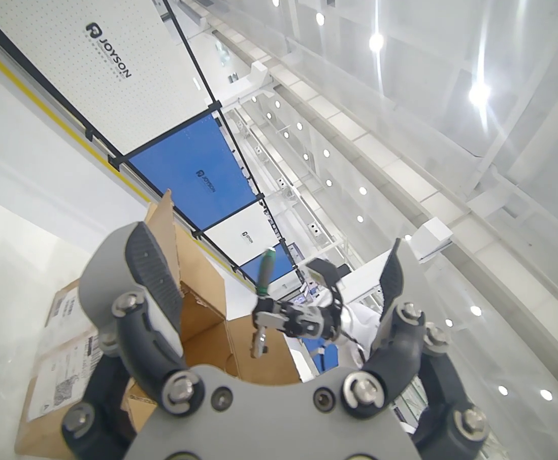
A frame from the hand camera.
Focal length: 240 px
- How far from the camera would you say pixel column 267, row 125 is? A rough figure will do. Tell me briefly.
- From the lens, pixel column 267, row 125 is about 1174 cm away.
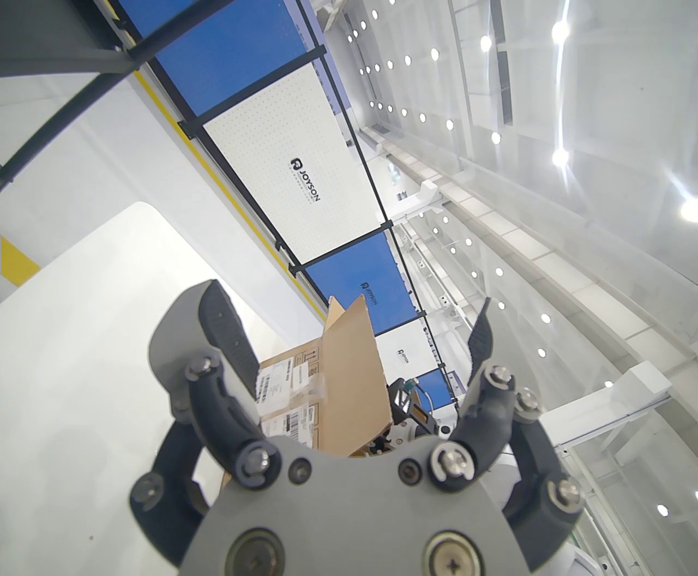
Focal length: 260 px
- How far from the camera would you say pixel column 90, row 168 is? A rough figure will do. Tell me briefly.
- From the lens, pixel column 90, row 168 is about 102 cm away.
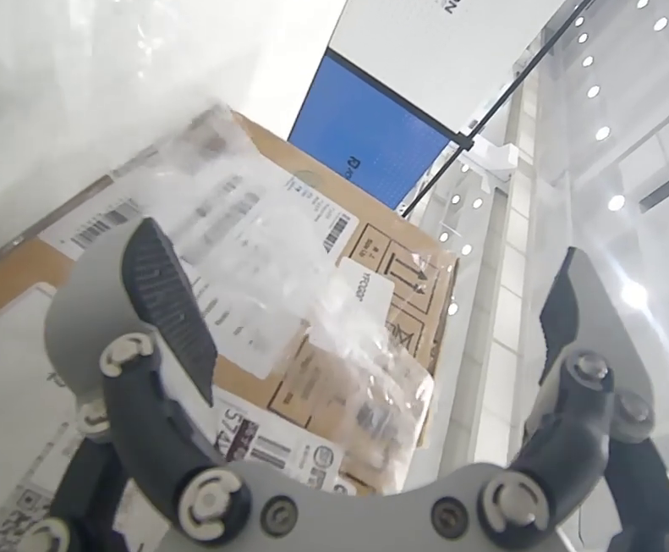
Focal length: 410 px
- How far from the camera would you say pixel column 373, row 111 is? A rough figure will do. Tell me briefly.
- From the lens, pixel column 373, row 111 is about 241 cm away.
